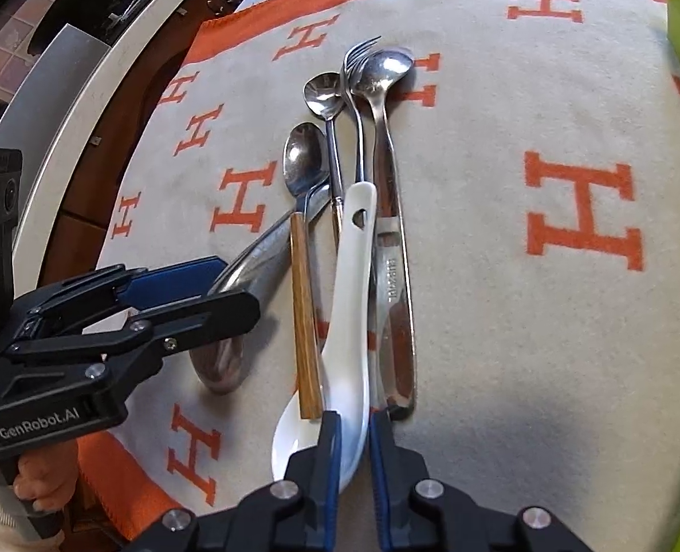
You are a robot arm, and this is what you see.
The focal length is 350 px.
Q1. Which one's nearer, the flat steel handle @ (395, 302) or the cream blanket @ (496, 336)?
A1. the cream blanket

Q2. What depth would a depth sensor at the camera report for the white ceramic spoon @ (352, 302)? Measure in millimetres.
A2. 127 mm

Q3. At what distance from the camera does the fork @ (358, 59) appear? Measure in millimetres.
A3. 173 mm

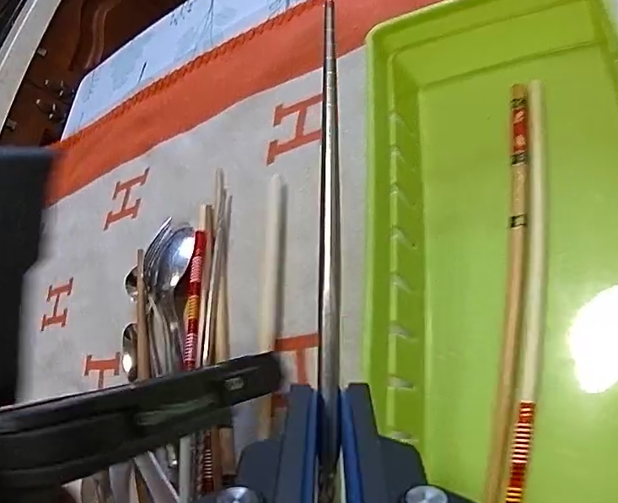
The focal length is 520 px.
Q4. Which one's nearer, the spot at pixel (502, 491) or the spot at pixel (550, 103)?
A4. the spot at pixel (502, 491)

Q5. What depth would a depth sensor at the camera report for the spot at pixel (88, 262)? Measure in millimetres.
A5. 409 mm

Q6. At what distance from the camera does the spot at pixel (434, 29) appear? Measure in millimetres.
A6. 234 mm

